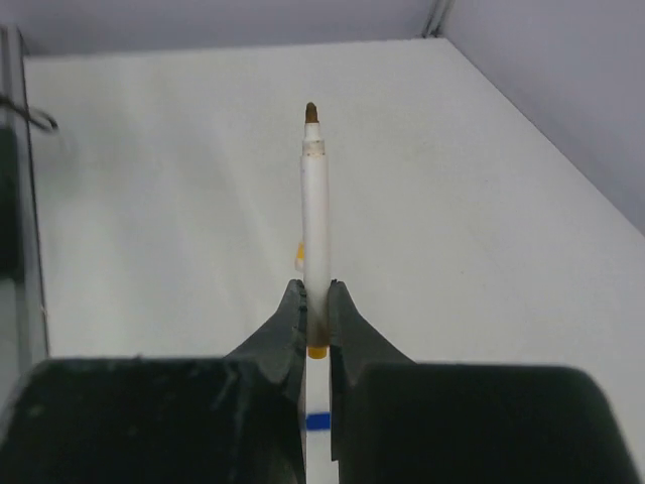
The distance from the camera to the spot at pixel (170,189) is 433 mm.
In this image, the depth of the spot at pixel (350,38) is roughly 762 mm.
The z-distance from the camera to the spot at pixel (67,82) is 509 mm.
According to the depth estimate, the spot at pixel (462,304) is 409 mm from the camera.
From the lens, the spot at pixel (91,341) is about 326 mm away.
